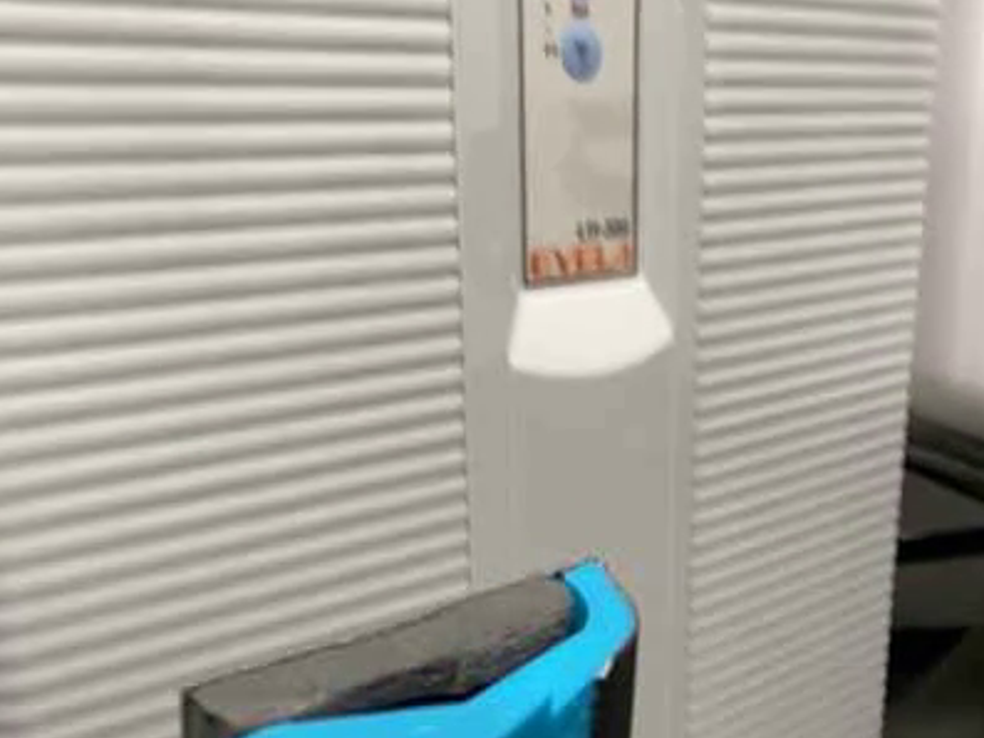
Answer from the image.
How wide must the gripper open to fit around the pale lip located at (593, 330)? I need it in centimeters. Around 2.4cm, I'd say.
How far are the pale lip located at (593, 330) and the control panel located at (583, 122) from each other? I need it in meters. About 0.050m apart.
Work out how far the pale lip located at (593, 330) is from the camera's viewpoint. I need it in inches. Roughly 11.0in from the viewpoint.
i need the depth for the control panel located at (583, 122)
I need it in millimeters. I'd say 266mm.
